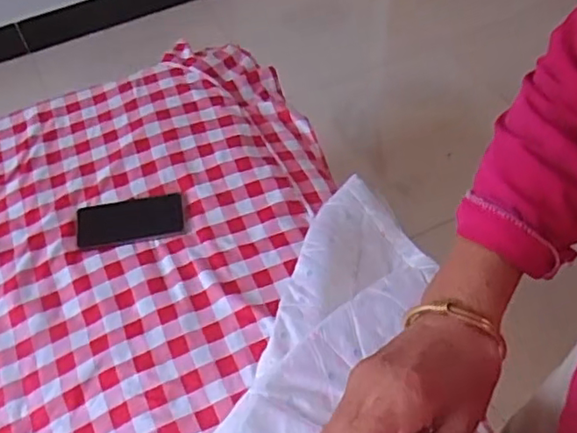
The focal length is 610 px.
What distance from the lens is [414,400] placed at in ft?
1.013

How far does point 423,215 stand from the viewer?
149.5 cm

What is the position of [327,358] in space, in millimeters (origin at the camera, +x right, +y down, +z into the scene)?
(43, 158, 677)

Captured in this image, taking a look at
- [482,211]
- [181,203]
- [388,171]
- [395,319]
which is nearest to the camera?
[482,211]

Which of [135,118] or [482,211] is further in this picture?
[135,118]

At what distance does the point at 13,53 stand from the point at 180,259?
1319 millimetres

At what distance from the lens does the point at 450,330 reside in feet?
1.129

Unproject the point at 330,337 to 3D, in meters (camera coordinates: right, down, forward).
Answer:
(0.047, 0.137, 0.688)

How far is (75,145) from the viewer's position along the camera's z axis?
1.016m

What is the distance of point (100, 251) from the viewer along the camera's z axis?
0.907 metres

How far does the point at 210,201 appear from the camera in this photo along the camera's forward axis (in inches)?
37.26

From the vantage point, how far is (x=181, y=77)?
1103 mm

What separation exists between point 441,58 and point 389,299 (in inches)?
47.11

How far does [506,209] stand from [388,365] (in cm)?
12.3

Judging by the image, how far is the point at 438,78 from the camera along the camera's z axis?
1724 mm

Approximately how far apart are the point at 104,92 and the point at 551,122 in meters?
0.874

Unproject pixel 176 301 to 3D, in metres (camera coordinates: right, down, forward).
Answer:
(-0.155, 0.117, 0.845)

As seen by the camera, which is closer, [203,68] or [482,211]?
[482,211]

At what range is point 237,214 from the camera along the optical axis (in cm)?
93.6

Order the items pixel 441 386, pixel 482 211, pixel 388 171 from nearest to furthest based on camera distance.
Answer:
pixel 441 386 → pixel 482 211 → pixel 388 171

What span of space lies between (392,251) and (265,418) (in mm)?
323

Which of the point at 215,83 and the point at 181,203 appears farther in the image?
the point at 215,83

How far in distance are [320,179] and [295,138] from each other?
0.103 metres
